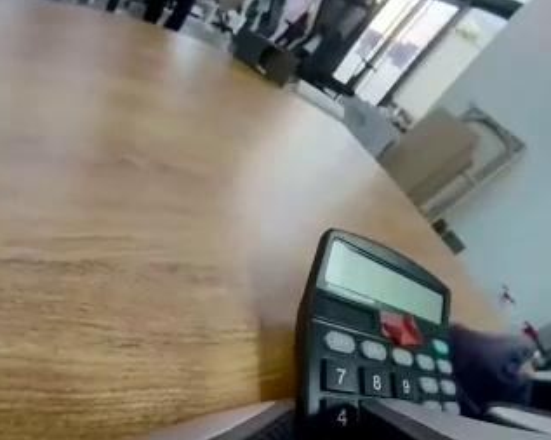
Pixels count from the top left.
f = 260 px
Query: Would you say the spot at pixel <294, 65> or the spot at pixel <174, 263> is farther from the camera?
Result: the spot at pixel <294, 65>
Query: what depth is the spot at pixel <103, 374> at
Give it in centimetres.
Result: approximately 8.2 cm
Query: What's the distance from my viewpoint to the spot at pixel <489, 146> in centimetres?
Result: approximately 188.3 cm
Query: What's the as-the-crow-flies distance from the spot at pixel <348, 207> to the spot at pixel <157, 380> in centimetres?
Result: approximately 26.7 cm
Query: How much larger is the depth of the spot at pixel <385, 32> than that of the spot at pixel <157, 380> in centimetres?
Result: approximately 346.3 cm
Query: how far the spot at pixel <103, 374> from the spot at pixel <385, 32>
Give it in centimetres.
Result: approximately 489.5 cm
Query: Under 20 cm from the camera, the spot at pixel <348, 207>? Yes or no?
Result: no
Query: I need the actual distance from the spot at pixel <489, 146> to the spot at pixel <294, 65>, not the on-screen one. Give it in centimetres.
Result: approximately 220.9 cm
